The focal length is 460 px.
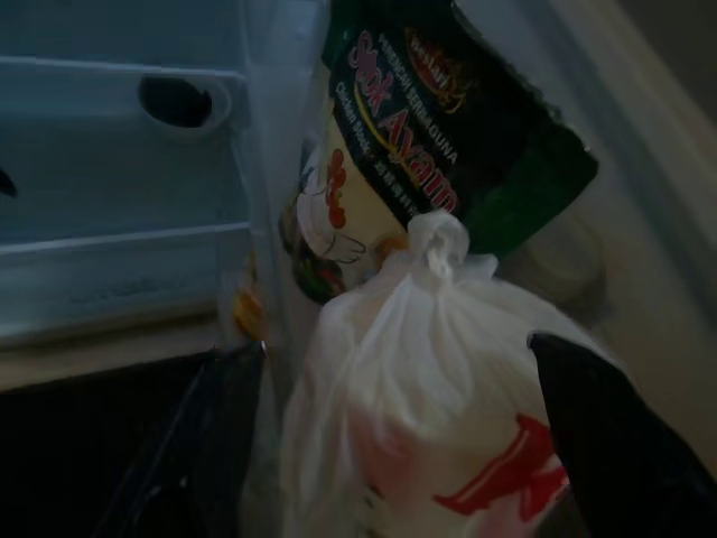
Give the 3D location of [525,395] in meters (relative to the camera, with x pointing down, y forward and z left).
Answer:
(0.034, 0.118, -0.044)

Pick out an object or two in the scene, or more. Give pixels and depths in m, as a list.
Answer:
- bag [413, 382]: 0.127 m

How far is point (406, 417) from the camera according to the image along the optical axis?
12.4 cm

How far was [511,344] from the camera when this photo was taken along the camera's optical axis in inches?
4.91

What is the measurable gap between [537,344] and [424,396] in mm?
37

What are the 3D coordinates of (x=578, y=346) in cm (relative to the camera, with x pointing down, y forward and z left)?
(1.8, 9.4, -4.6)

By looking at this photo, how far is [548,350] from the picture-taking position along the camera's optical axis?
0.10m

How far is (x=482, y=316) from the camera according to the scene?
0.432ft

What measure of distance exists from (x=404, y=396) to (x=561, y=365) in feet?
0.15

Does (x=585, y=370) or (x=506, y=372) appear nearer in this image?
(x=585, y=370)

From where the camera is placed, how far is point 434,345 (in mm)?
131

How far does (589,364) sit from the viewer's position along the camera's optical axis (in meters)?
0.09

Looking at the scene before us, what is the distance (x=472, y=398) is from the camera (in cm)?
12.3

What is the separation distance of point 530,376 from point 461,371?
0.02 metres

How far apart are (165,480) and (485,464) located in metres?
0.09

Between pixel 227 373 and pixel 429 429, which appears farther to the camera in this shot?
pixel 429 429

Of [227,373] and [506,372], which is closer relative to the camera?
[227,373]

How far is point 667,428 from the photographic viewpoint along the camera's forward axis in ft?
0.24
